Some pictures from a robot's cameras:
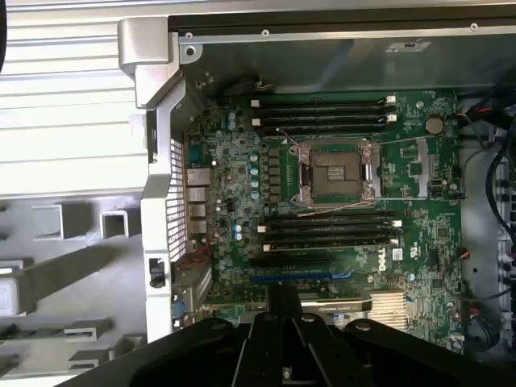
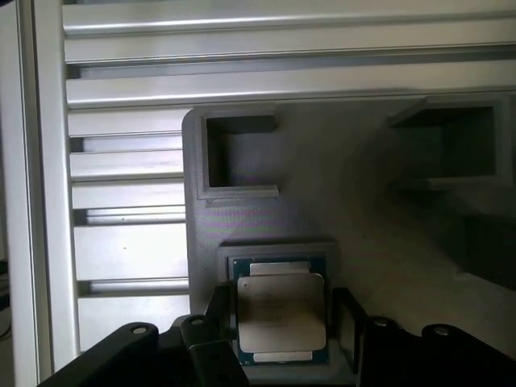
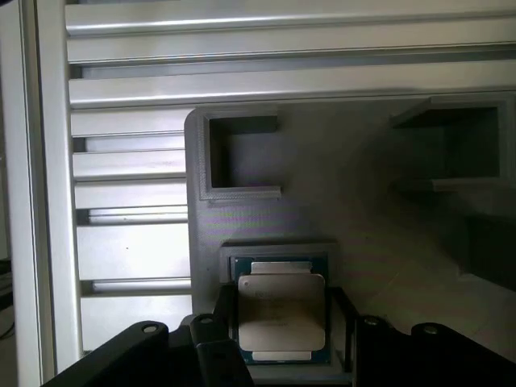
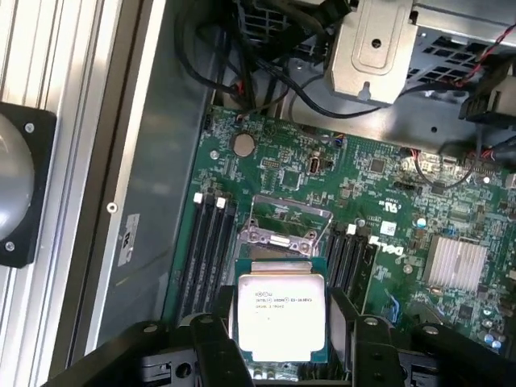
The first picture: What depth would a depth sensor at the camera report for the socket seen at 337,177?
14.0 inches

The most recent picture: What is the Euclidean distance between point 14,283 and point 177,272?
7.2 inches

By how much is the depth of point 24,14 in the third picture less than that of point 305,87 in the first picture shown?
7.0 inches

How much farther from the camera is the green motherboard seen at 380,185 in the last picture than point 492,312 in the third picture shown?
4.9 inches

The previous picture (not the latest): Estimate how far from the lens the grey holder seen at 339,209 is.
6.4 inches

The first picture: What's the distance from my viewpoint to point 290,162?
14.2 inches

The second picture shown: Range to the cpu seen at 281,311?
5.9 inches

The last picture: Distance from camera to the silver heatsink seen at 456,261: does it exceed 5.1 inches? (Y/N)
Y

